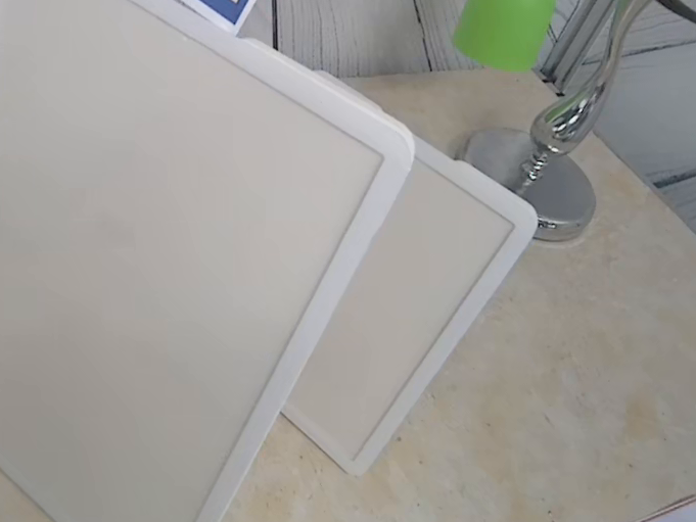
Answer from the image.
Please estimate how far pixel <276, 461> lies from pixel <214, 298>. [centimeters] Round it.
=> 20 cm
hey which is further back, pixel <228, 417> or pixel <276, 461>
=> pixel <276, 461>
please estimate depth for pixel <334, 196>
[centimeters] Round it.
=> 29 cm
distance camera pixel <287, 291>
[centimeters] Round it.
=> 31 cm
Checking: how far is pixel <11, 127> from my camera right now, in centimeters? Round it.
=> 31 cm
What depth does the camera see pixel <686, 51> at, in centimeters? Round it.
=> 89 cm
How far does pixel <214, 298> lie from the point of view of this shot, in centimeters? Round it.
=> 32 cm
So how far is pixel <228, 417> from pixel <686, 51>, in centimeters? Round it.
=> 77 cm
